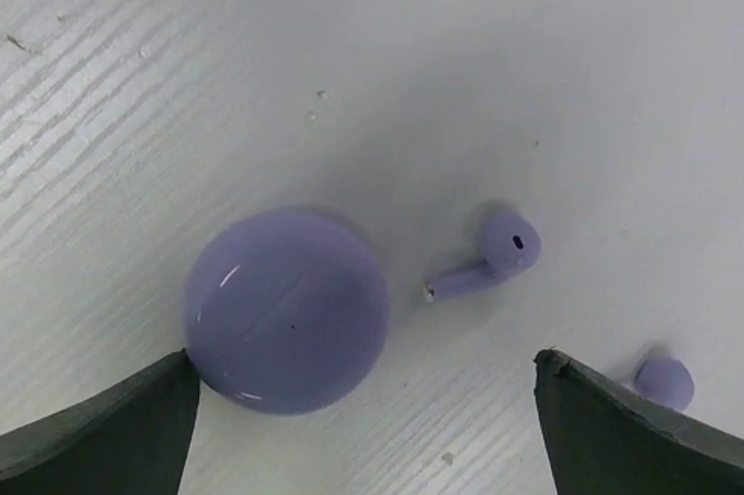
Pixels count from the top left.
* **the round lilac charging case located at 286,307 width, estimated:** 5.0 cm
* **deeper object, the round lilac charging case located at 286,307 vs the lilac earbud located at 664,380:** The lilac earbud
